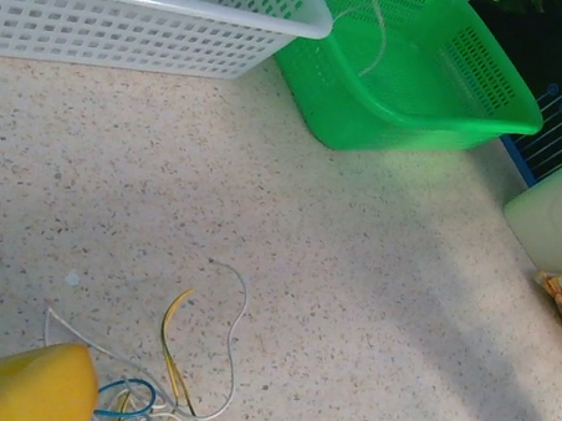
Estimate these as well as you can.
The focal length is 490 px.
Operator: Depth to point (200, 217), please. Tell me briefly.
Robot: Estimated at 36.4 cm.
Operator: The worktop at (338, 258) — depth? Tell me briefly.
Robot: I'd estimate 41.6 cm.
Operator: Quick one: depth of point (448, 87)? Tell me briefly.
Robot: The depth is 69.2 cm.
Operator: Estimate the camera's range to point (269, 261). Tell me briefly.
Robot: It's roughly 37.6 cm from the lens.
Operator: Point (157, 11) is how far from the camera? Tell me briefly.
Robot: Maybe 31.7 cm.
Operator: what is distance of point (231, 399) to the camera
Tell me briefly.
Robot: It's roughly 30.8 cm from the lens.
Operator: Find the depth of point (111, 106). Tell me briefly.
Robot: It's roughly 37.2 cm from the lens.
